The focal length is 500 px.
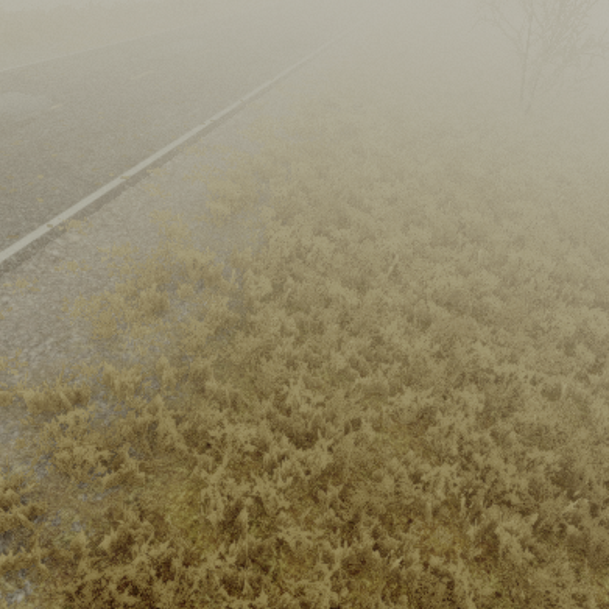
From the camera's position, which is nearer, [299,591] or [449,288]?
[299,591]

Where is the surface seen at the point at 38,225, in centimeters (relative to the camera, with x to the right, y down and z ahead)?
(-467, -143, 898)

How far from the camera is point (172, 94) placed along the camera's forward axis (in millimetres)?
15803

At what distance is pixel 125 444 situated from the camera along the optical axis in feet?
17.7

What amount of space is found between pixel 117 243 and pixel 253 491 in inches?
216

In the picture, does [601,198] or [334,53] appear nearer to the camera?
[601,198]

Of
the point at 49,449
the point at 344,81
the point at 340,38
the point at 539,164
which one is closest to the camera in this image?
the point at 49,449

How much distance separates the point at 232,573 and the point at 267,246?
6.07 metres

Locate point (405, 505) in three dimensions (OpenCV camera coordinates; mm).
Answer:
(1163, 2261, 5729)

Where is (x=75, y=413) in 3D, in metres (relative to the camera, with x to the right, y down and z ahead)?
(-2.49, 1.17, 5.66)

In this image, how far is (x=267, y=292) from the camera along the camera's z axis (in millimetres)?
8160

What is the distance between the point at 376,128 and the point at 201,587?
15.1 meters

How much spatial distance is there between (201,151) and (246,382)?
7674mm

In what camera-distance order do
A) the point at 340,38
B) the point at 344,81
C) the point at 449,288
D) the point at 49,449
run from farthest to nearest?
the point at 340,38, the point at 344,81, the point at 449,288, the point at 49,449

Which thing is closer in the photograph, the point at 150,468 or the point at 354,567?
the point at 354,567

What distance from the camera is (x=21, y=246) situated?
8.42m

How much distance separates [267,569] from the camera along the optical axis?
201 inches

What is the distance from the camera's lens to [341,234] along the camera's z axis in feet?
33.9

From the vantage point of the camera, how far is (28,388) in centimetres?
634

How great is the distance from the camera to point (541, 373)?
7277mm

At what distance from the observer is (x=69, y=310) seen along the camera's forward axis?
24.7 ft

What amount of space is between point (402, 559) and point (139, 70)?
696 inches

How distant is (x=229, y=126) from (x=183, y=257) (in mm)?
7896
